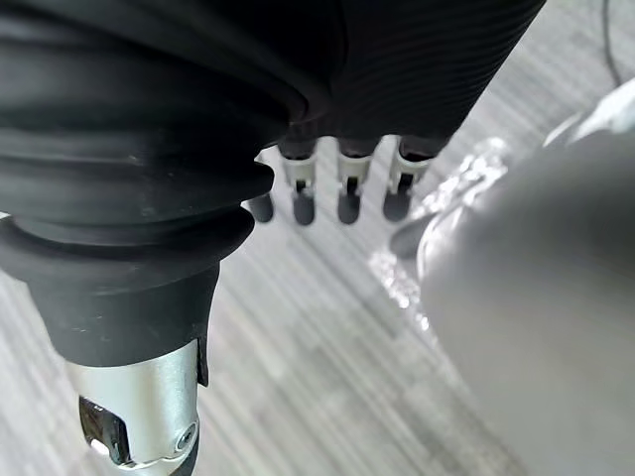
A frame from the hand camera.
Query: What's the range from the camera to the surface at (256,276)? Measure in cm. Just the number.
Result: 64.2
Query: Let me know the depth of the surface at (114,421). Measure in cm. Just the number.
Result: 7.9
Query: The surface at (315,294) or the surface at (470,104), farther from camera?
Result: surface at (315,294)
Query: the camera and the surface at (187,354) less than 18 cm apart?
Result: Yes
Query: the depth at the surface at (304,380)? Measure in cm. Just the number.
Result: 60.9
Query: what is distance between the surface at (470,104) and the surface at (304,380)
Measure in cm. Just the number.
Result: 60.7
